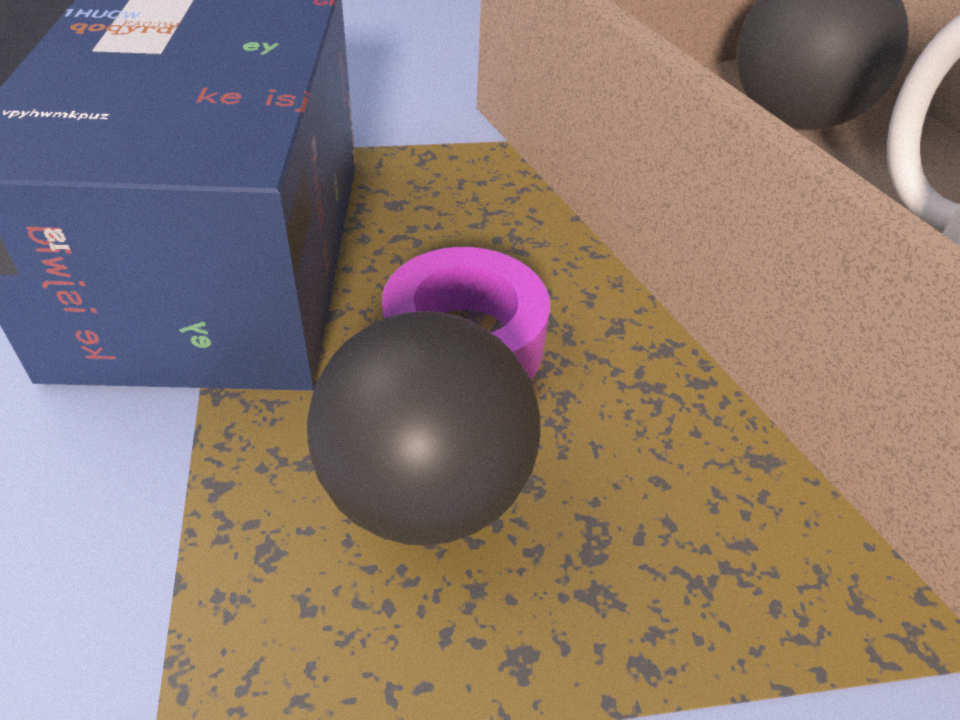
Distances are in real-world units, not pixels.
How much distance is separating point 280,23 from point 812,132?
0.235 meters

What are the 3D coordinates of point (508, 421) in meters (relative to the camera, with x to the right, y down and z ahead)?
(0.006, 0.014, 0.173)

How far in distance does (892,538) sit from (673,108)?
0.135 metres

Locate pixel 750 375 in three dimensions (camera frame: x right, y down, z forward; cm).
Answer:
(8.2, 0.5, 23.9)

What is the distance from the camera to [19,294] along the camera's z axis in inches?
8.16

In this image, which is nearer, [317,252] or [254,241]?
[254,241]

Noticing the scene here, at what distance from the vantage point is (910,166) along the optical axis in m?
0.266

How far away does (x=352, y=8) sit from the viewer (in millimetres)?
429

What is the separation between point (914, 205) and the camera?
0.878 feet

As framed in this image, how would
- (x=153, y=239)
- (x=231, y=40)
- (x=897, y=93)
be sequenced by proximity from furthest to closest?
1. (x=897, y=93)
2. (x=231, y=40)
3. (x=153, y=239)

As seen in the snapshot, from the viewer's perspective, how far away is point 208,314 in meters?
0.213

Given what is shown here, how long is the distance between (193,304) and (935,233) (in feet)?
0.603

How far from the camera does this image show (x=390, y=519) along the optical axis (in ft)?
0.566

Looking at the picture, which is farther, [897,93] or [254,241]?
[897,93]

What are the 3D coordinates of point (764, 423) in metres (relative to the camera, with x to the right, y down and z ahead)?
(0.085, 0.019, 0.236)

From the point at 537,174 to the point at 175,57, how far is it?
0.484 ft

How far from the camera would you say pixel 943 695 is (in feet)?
0.598

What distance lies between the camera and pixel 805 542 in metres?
0.208

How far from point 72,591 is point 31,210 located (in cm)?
9.3

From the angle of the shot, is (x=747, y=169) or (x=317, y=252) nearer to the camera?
(x=747, y=169)

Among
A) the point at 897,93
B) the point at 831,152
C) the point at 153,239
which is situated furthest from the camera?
the point at 897,93

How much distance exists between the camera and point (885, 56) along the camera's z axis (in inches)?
12.06
